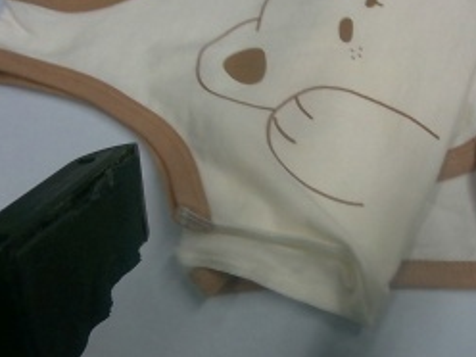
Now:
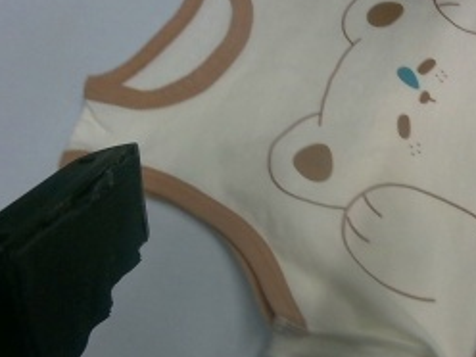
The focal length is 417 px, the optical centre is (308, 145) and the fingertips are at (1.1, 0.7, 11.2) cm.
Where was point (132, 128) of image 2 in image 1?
[56, 30]
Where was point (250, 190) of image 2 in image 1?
[175, 92]
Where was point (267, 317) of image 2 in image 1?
[171, 208]
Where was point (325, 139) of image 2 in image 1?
[261, 43]
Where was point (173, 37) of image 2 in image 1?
out of view
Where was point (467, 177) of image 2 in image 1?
[409, 81]
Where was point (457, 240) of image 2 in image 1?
[393, 145]
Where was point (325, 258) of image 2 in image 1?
[245, 156]
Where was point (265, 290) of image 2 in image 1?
[173, 183]
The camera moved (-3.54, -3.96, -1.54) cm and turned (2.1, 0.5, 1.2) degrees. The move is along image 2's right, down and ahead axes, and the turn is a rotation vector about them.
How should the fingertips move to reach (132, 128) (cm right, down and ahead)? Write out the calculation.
In image 1: (56, 30)
Lens distortion: small
Without the rotation = (56, 30) rotated by (-2.1, -0.5, -1.2) degrees = (51, 51)
Disparity in x = 51 - 132 = -81 px
Pixels from centre = 51 - 308 = -257 px
Depth = (focal length * move right - pixels from centre * move ahead) / disparity = (417 * (-3.54) - (-257) * (-1.54)) / (-81) = (-1476.18 - 395.78) / (-81) = -1871.96 / (-81) = 23.1 cm
Right of the camera = (x - centre x) * depth / focal length = (132 - 308) * 23.1 / 417 = -9.7 cm
Down from the camera = (y - centre y) * depth / focal length = (128 - 145) * 23.1 / 417 = -0.9 cm
Offset = (right, down, depth) - fingertips = (-9.7, -0.9, 23.1) - (1.1, 0.7, 11.2) = (-10.8, -1.6, 11.9) cm
Is that point where the fingertips would close? no
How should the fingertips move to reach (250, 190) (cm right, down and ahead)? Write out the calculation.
In image 1: (175, 92)
Lens distortion: small
Without the rotation = (175, 92) rotated by (-2.1, -0.5, -1.2) degrees = (171, 110)
Disparity in y = 110 - 190 = -80 px
Pixels from centre = 110 - 145 = -35 px
Depth = (focal length * move down - pixels from centre * move ahead) / disparity = (417 * (-3.96) - (-35) * (-1.54)) / (-80) = (-1651.32 - 53.9) / (-80) = -1705.22 / (-80) = 21.3 cm
Right of the camera = (x - centre x) * depth / focal length = (250 - 308) * 21.3 / 417 = -3.0 cm
Down from the camera = (y - centre y) * depth / focal length = (190 - 145) * 21.3 / 417 = 2.3 cm
Offset = (right, down, depth) - fingertips = (-3.0, 2.3, 21.3) - (1.1, 0.7, 11.2) = (-4.1, 1.6, 10.1) cm
Is that point where the fingertips would close? no
